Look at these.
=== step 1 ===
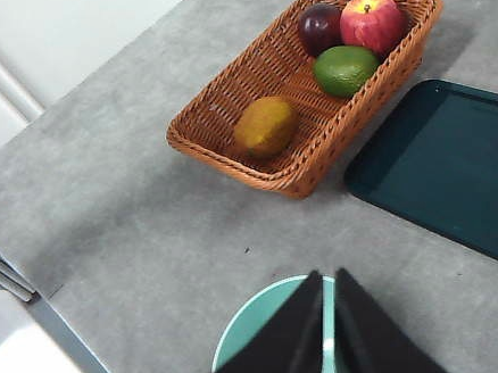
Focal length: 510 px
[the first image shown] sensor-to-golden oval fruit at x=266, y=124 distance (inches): 20.1
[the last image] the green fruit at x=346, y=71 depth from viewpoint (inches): 20.5
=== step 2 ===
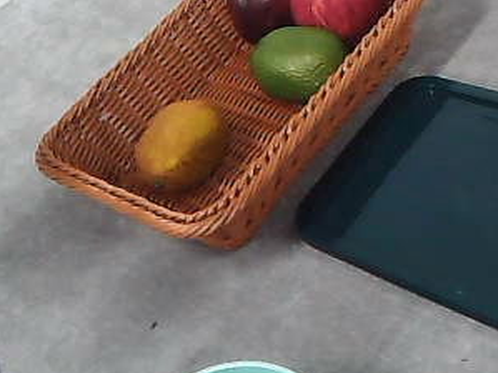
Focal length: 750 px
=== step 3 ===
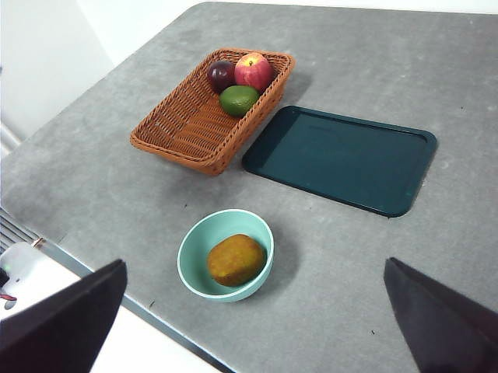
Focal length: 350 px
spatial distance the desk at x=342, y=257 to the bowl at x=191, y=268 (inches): 7.5
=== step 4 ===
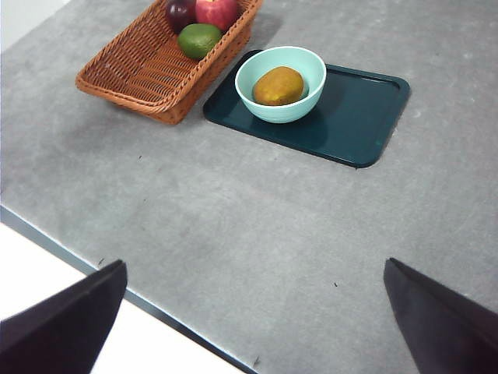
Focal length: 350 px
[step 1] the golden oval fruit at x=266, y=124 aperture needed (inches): 2.2
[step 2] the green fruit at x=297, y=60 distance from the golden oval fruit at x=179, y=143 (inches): 4.0
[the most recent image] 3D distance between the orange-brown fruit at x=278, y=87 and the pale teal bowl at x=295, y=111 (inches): 1.8
